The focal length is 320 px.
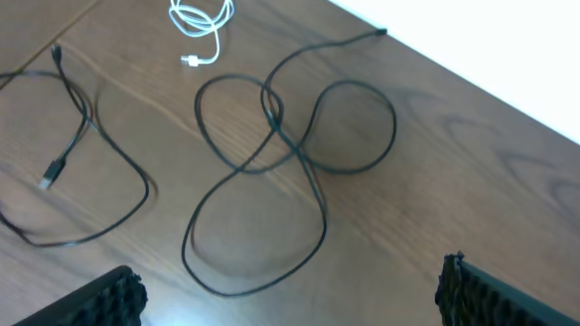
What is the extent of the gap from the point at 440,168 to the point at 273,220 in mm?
279

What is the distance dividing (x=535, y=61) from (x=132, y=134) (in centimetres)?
61.5

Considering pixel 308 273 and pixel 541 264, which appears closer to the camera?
pixel 308 273

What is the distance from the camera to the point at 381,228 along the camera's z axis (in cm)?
47.5

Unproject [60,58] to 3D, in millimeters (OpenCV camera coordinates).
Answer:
(-361, -164, 505)

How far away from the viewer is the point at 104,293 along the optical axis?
77 millimetres

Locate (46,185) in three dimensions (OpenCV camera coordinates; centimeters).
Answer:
(-33.8, 3.1, 44.4)

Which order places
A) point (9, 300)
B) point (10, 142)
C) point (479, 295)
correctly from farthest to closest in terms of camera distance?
1. point (10, 142)
2. point (9, 300)
3. point (479, 295)

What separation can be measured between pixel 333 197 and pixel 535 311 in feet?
1.37

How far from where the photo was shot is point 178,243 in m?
0.44

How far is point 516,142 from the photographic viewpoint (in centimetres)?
54.4

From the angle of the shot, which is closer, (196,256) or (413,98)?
(196,256)

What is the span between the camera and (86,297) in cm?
7.0

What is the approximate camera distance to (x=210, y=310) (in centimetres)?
41.7

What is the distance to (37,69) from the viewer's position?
0.49 meters

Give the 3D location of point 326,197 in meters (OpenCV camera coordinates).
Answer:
(0.054, 0.051, 0.480)

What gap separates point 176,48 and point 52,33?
196 mm

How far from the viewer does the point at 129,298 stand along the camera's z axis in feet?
0.29

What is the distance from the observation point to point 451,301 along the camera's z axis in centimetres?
8.7

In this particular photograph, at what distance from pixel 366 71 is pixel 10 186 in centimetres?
56.4

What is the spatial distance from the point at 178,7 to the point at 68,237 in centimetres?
40.1

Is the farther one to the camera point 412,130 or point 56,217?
point 412,130

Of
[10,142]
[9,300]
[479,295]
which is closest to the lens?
[479,295]
